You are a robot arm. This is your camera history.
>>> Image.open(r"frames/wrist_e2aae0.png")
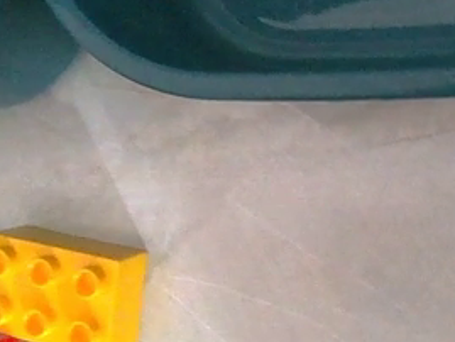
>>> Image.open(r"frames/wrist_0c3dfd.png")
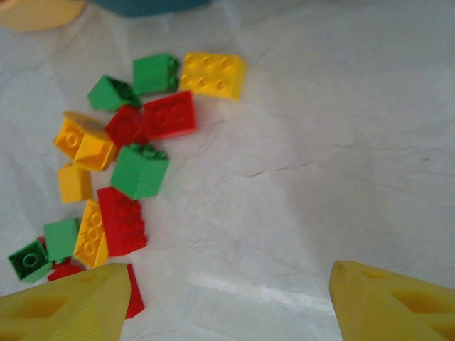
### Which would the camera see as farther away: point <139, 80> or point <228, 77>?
point <139, 80>

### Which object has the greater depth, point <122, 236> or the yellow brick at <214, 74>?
point <122, 236>

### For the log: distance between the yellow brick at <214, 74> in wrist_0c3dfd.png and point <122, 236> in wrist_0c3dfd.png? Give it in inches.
6.4 inches

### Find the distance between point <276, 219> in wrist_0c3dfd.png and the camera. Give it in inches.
8.7 inches

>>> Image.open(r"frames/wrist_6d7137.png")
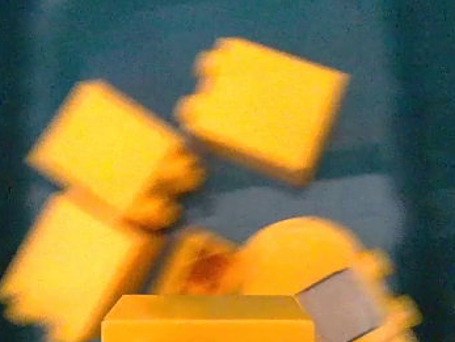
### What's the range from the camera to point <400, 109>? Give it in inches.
7.0 inches

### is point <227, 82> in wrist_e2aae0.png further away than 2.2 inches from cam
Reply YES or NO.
YES

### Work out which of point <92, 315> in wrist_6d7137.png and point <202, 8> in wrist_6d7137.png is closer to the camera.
point <92, 315> in wrist_6d7137.png

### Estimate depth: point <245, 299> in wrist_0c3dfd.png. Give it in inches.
9.2 inches

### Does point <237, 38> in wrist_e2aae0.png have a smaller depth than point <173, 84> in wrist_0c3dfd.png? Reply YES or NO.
YES

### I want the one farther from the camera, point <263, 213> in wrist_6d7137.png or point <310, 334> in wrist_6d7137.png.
point <263, 213> in wrist_6d7137.png

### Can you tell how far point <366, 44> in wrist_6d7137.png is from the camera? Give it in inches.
7.4 inches

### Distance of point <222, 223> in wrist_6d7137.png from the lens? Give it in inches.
7.3 inches

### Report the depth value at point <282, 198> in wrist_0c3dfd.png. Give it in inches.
8.6 inches

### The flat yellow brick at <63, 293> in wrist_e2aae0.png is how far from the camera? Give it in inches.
8.1 inches

